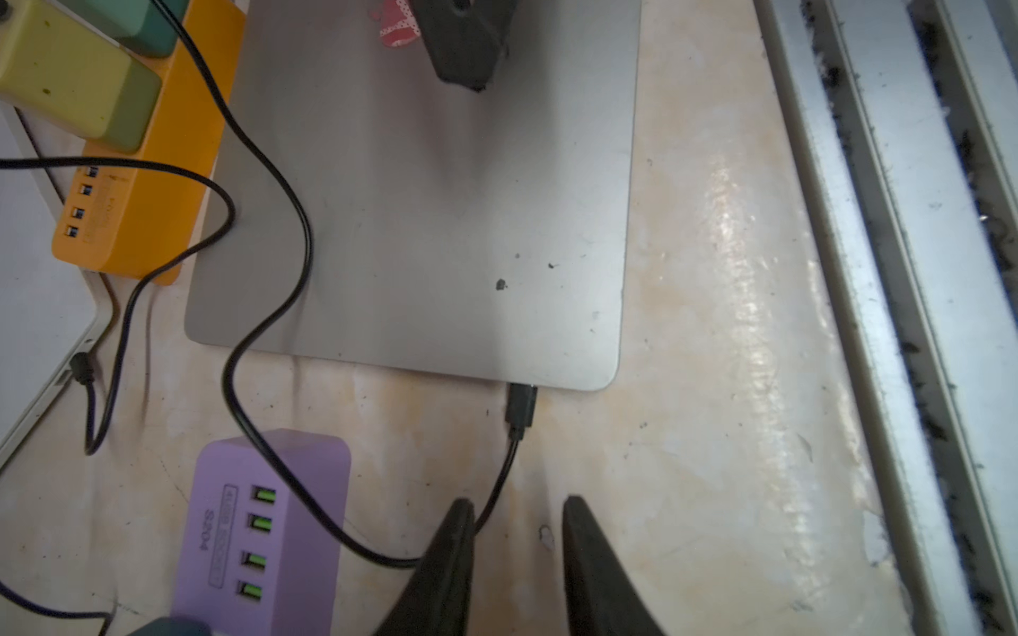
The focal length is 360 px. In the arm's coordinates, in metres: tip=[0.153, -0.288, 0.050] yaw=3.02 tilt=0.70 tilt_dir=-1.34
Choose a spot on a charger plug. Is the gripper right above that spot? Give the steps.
Charger plug: at (521, 411)
Where the gripper would land: (545, 476)
Gap right in the image ≈ -0.008 m
Gap up in the image ≈ 0.023 m
Image right, in the arm's axes = (cos(yaw), sin(yaw)) = (cos(3.02), sin(3.02)) = (-0.993, 0.121)
Image up, in the arm's axes = (-sin(yaw), cos(yaw)) = (-0.121, -0.993)
Move = gap right · image right + gap up · image up = -0.008 · (-0.993, 0.121) + 0.023 · (-0.121, -0.993) = (0.005, -0.024) m
Goal = tip + move = (0.153, -0.288) + (0.005, -0.024) = (0.158, -0.312) m
Distance to move = √(0.005² + (-0.024)²) = 0.025 m
Lined up (within 0.02 m)? 0.025 ≥ 0.02, so no
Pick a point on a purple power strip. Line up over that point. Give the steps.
Purple power strip: at (265, 529)
Where the gripper would land: (545, 476)
Gap right in the image ≈ -0.101 m
Gap up in the image ≈ -0.017 m
Image right, in the arm's axes = (cos(yaw), sin(yaw)) = (cos(3.02), sin(3.02)) = (-0.993, 0.121)
Image up, in the arm's axes = (-sin(yaw), cos(yaw)) = (-0.121, -0.993)
Move = gap right · image right + gap up · image up = -0.101 · (-0.993, 0.121) + (-0.017) · (-0.121, -0.993) = (0.102, 0.005) m
Goal = tip + move = (0.153, -0.288) + (0.102, 0.005) = (0.255, -0.283) m
Distance to move = √(0.102² + 0.005²) = 0.102 m
Lined up already (within 0.02 m)? 0.102 ≥ 0.02, so no
